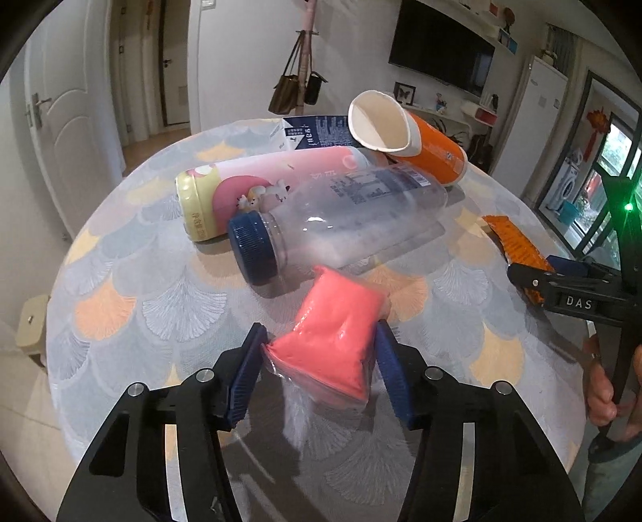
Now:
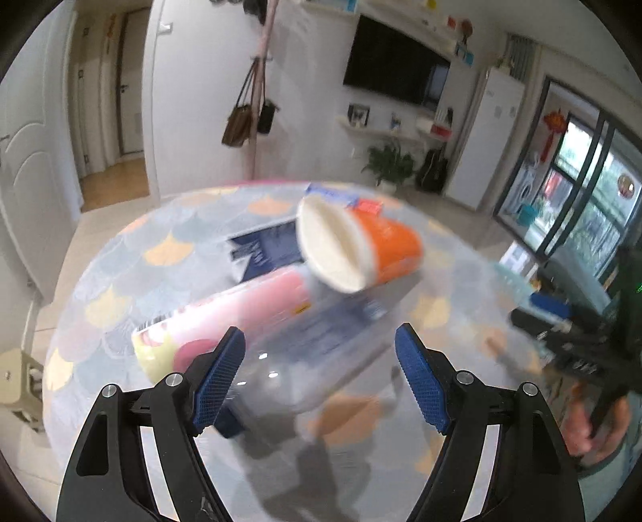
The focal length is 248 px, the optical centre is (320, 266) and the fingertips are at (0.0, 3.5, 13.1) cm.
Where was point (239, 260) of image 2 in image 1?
[293, 137]
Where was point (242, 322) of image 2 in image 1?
[290, 168]
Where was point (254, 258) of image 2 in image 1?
[307, 139]
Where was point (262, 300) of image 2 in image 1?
[312, 158]
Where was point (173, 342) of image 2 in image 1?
[218, 176]
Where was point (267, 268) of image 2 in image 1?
[318, 146]
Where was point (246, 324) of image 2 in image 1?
[294, 171]
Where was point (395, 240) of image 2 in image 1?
[438, 134]
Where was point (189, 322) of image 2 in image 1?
[239, 163]
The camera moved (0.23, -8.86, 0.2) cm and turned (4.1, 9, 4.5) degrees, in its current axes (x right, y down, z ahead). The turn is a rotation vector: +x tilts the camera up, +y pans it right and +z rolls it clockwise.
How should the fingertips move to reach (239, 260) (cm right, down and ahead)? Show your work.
Same point in image 1: (293, 137)
Lens distortion: too large to triangulate
Estimated depth ≈ 18.5 cm
Right of the camera ≈ -6.3 cm
Down from the camera ≈ -0.5 cm
From the fingertips = (right, down, depth) - fingertips = (-6.3, -0.5, 18.5) - (0.0, 3.5, 13.1) = (-6.3, -4.0, 5.4) cm
Is that point where the fingertips would close? no
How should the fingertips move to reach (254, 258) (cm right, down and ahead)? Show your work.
Same point in image 1: (307, 139)
Lens distortion: too large to triangulate
Estimated depth ≈ 19.1 cm
Right of the camera = (x - centre x) * depth / focal length = (254 - 320) * 19.1 / 248 = -5.1 cm
Down from the camera = (y - centre y) * depth / focal length = (258 - 266) * 19.1 / 248 = -0.6 cm
From the fingertips = (right, down, depth) - fingertips = (-5.1, -0.6, 19.1) - (0.0, 3.5, 13.1) = (-5.1, -4.1, 6.0) cm
Is that point where the fingertips would close? no
